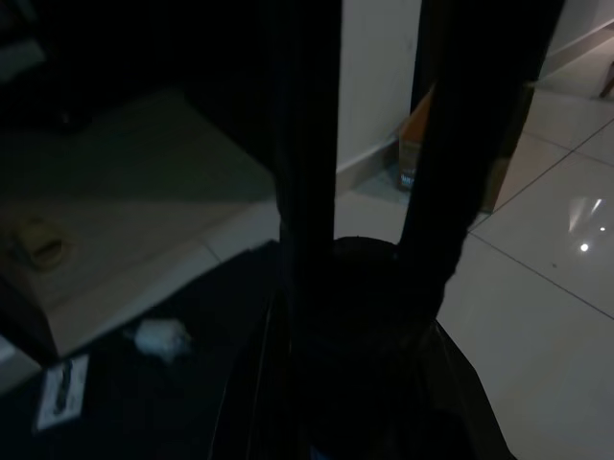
What's the depth to the spot at (611, 294)?
0.862 m
I need the depth offset of the spot at (513, 299) relative to the spot at (53, 430), please.
0.143 m
distance from camera to the spot at (589, 140)?
1.242 m
Give me the range from the camera to the spot at (136, 353).
0.828 m
Given the spot at (128, 355) and the spot at (410, 80), return the one closer to the camera.
the spot at (128, 355)
Checking: how far is the spot at (410, 80) from the spot at (136, 353)?
0.987 m
How far from the spot at (513, 299) is the spot at (589, 140)?
0.731 m
